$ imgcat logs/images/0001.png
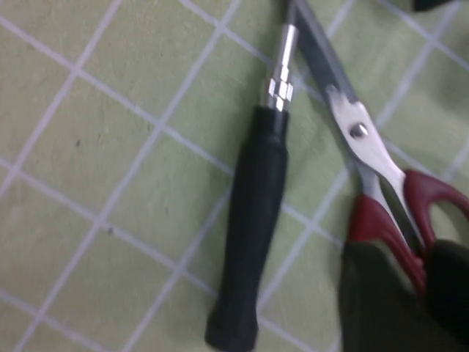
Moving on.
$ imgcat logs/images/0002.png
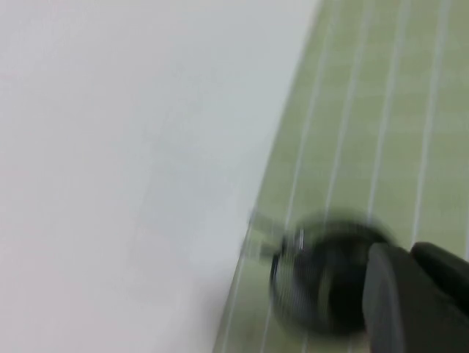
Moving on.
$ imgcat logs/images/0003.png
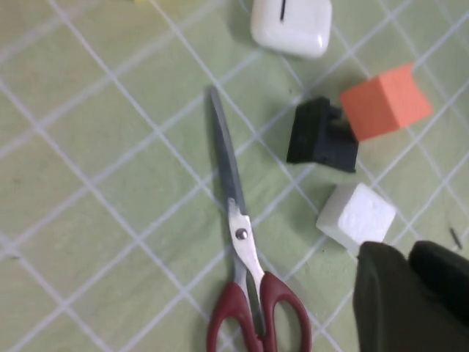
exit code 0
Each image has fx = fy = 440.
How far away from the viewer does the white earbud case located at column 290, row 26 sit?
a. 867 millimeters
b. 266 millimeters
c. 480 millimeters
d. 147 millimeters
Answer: b.
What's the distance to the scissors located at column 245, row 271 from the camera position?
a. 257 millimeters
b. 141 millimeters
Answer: a.
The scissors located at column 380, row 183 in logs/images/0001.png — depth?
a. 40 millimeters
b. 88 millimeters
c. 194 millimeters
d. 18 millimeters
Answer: c.
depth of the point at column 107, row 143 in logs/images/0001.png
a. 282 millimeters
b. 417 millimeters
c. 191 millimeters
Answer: c.
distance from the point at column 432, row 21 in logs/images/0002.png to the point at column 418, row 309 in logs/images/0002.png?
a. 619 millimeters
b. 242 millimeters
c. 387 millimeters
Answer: c.
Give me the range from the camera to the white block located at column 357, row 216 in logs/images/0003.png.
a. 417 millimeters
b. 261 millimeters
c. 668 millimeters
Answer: b.
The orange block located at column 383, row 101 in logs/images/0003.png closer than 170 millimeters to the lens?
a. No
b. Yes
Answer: a.
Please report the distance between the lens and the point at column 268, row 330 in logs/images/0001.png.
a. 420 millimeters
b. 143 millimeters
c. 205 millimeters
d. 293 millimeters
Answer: c.
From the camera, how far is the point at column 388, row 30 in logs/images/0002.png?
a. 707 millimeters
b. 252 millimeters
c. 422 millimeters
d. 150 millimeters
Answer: c.
